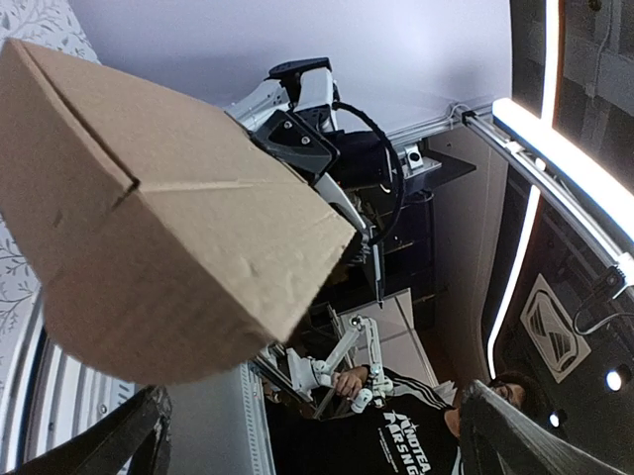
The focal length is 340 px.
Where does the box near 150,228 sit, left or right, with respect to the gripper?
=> My answer: left.
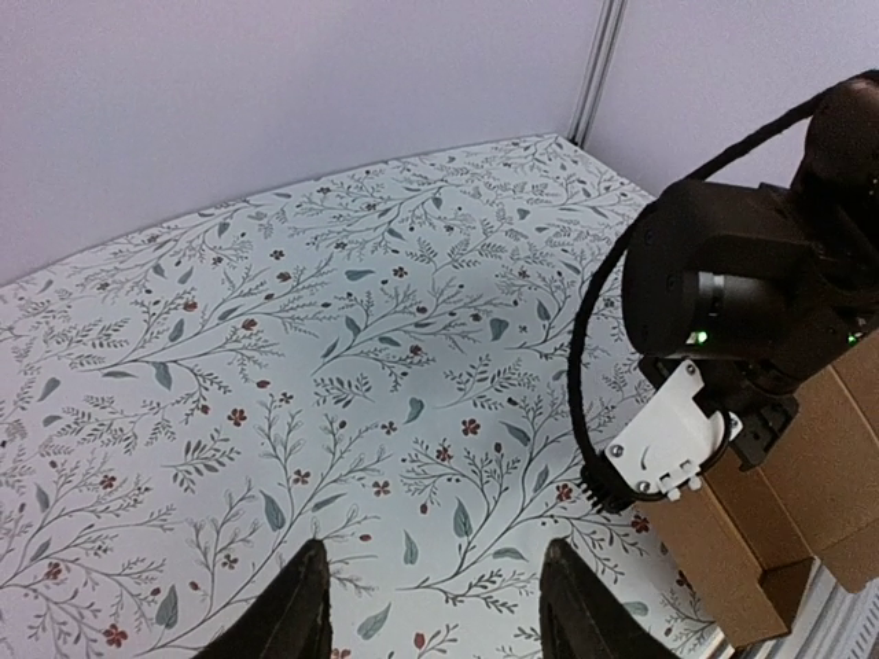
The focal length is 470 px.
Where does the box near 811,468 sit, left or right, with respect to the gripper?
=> My answer: right.
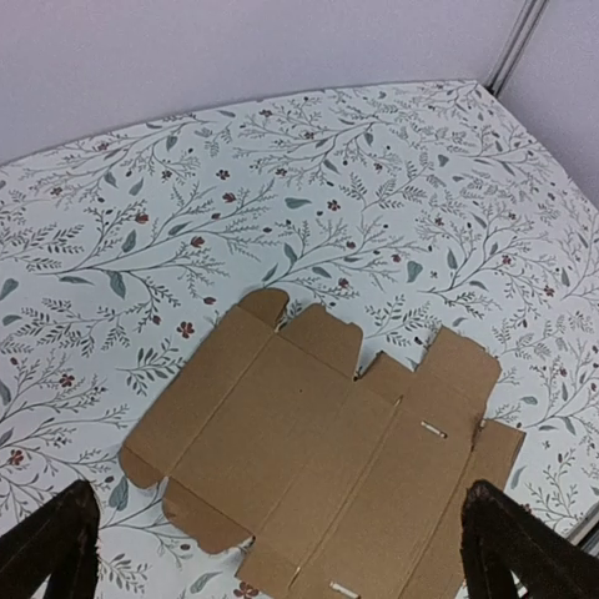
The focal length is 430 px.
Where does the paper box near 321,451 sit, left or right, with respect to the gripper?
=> My answer: right.
